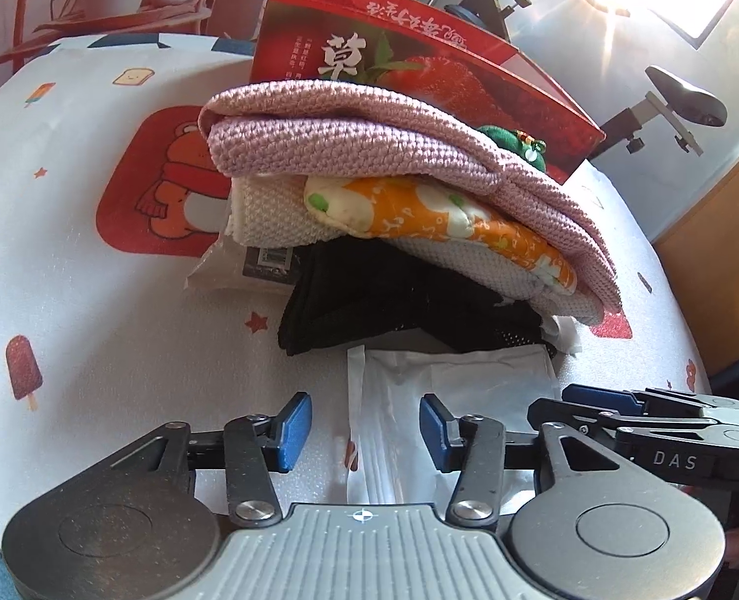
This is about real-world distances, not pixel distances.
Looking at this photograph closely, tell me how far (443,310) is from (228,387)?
12.6 centimetres

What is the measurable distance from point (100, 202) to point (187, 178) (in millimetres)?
68

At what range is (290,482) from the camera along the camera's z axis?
0.157 m

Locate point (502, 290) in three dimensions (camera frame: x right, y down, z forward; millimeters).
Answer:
(86, -7, 228)

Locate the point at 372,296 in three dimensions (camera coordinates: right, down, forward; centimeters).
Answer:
(0.2, -0.2, 18.9)

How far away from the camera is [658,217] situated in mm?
830

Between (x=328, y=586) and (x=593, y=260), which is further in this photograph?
(x=593, y=260)

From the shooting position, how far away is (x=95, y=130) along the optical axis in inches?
9.00

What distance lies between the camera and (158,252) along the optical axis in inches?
7.75

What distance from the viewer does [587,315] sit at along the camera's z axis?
23.6 centimetres

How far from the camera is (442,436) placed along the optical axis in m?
0.107

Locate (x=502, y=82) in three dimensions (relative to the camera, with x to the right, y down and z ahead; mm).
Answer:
(103, -169, 238)

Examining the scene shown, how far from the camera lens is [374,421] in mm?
185

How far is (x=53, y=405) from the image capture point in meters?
0.129

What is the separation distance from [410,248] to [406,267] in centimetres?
1.3

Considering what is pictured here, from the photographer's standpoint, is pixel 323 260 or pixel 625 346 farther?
pixel 625 346

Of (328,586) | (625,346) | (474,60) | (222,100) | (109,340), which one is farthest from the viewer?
(625,346)

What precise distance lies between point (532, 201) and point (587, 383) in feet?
0.594

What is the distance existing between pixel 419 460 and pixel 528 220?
14.0 cm

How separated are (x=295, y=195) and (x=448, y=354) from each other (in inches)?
4.90

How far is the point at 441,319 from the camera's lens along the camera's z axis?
0.696 feet

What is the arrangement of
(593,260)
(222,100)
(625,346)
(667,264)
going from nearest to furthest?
(222,100) < (593,260) < (625,346) < (667,264)

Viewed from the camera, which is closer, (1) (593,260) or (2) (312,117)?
(2) (312,117)
